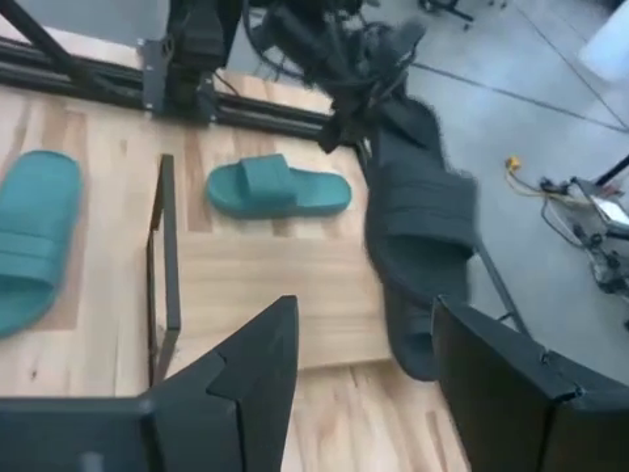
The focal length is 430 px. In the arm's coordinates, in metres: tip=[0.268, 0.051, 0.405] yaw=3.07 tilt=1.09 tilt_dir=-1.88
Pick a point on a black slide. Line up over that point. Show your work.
Black slide: at (422, 198)
Going straight down, the gripper lands: below the picture
Error right in the picture ≈ 0.138 m
Error up in the picture ≈ 0.206 m
Picture right, in the arm's axes = (cos(yaw), sin(yaw)) = (cos(3.07), sin(3.07)) = (-0.997, 0.072)
Picture up, in the arm's axes = (-sin(yaw), cos(yaw)) = (-0.072, -0.997)
Move = error right × picture right + error up × picture up = 0.138 × (-0.997, 0.072) + 0.206 × (-0.072, -0.997) = (-0.152, -0.195) m
Target = tip + move = (0.268, 0.051) + (-0.152, -0.195) = (0.116, -0.144) m
Distance to move = √((-0.152)² + (-0.195)²) = 0.247 m
Lined up before moving (within 0.02 m)? 0.247 ≥ 0.02, so no
